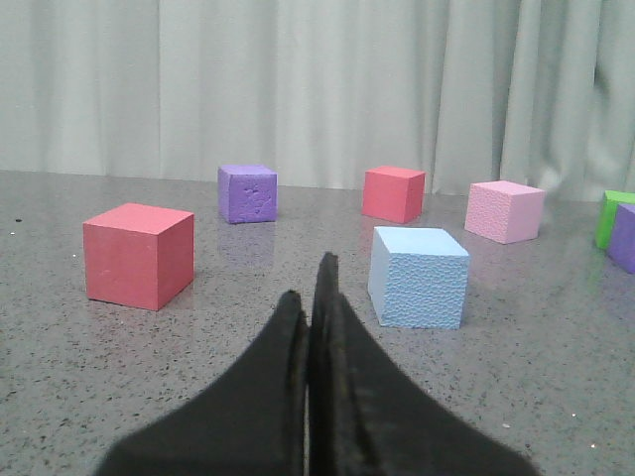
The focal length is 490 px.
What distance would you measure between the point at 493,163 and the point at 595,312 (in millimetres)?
429

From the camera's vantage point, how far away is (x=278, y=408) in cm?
6.4

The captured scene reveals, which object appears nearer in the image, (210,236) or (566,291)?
(566,291)

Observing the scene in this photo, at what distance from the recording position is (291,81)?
75.0cm

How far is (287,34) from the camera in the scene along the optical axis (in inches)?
28.72

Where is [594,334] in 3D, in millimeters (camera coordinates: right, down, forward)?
(210, 90, 372)

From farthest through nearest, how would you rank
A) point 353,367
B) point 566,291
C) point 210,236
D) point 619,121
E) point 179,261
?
point 619,121
point 210,236
point 566,291
point 179,261
point 353,367

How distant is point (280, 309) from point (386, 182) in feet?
1.743

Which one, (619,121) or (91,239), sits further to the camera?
(619,121)

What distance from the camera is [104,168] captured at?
0.779 meters

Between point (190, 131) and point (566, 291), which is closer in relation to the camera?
point (566, 291)

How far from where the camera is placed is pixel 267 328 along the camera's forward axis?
3.80 inches

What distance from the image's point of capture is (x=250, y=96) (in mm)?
755

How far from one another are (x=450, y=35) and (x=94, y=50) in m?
0.529

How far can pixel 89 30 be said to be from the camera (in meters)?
0.721

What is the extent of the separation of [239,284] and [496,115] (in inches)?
21.57

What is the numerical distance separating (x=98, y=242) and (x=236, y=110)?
0.443m

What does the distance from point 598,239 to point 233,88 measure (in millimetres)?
541

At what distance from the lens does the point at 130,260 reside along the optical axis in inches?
14.06

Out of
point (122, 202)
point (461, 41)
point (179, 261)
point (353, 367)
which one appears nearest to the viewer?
point (353, 367)

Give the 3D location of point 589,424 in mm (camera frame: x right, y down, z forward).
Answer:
(150, 116, 271)

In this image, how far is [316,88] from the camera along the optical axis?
754 mm

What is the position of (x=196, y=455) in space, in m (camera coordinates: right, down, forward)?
(-0.013, 0.025, 0.051)
